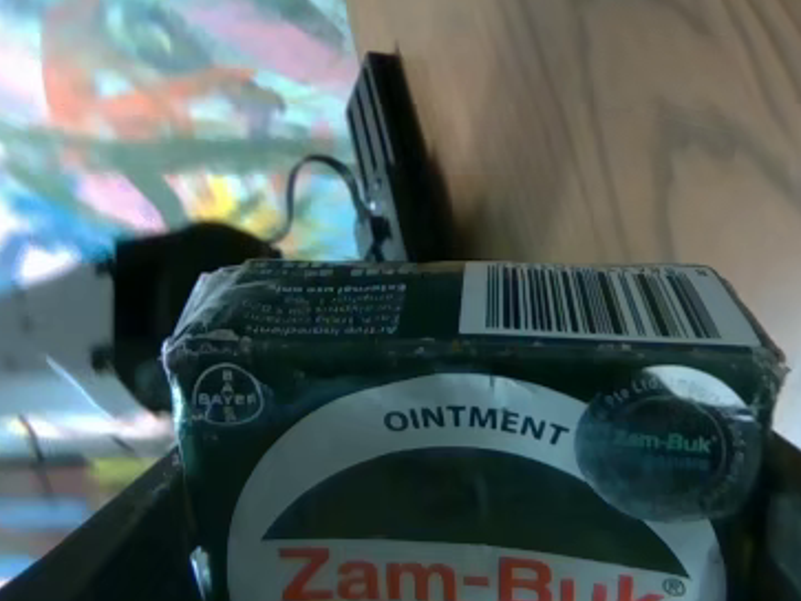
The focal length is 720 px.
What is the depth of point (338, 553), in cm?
7.7
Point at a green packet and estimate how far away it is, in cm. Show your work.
Position in the image: (475, 429)
Endpoints: (179, 438), (766, 438)
Size in the image = 766 - 179 = 587 px
Actual size: about 6.0 cm
Depth = focal length * actual size / size in the image = 720 * 6.0 / 587 = 7.4 cm
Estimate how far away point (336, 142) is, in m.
1.082
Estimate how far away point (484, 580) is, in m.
0.077
